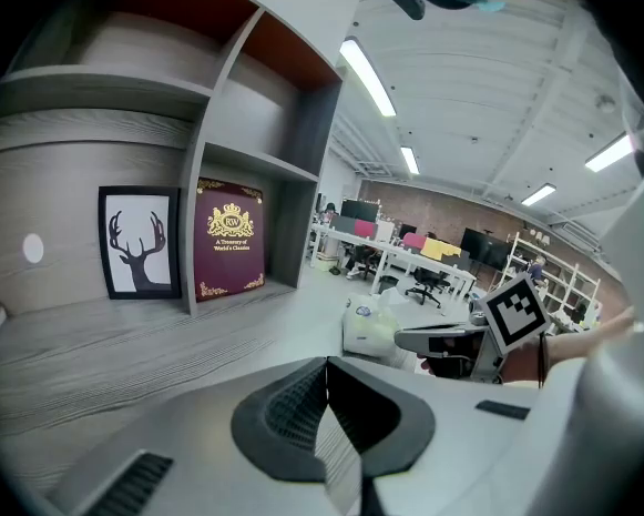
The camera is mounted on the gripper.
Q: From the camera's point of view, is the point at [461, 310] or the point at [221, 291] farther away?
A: The point at [461, 310].
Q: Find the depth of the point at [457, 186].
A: 3.48m.
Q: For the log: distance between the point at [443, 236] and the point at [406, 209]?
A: 1.28m.
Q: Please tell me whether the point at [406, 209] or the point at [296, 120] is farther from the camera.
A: The point at [406, 209].
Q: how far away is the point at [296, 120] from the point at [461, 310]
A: 3.61m.
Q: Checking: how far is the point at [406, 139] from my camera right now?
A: 2.69m.
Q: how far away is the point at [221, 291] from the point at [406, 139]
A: 3.82m.
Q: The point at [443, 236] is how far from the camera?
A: 3.87m.
